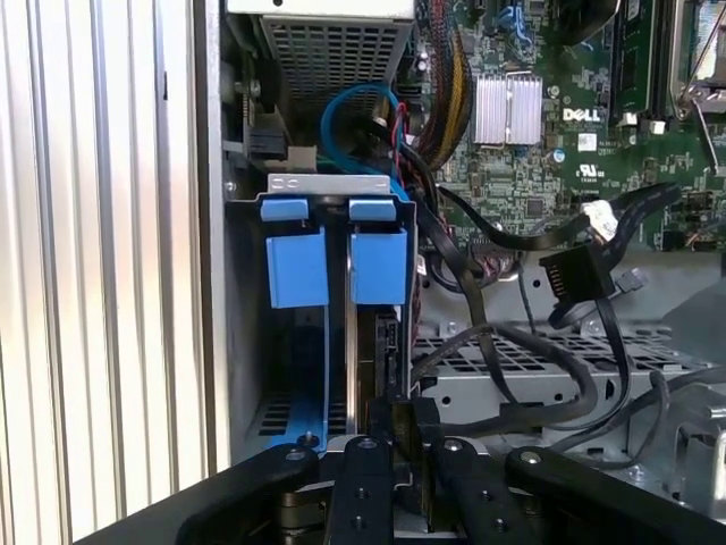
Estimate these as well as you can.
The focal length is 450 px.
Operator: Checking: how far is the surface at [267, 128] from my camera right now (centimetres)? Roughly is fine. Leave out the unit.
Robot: 18
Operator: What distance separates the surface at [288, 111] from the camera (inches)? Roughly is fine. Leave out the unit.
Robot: 8
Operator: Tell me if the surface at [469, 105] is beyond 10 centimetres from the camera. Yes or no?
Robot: Yes.
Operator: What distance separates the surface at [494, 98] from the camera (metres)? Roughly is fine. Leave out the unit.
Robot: 0.29
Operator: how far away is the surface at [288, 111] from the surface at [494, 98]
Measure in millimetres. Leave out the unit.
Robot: 146
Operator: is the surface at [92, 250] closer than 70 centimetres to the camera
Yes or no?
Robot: Yes.
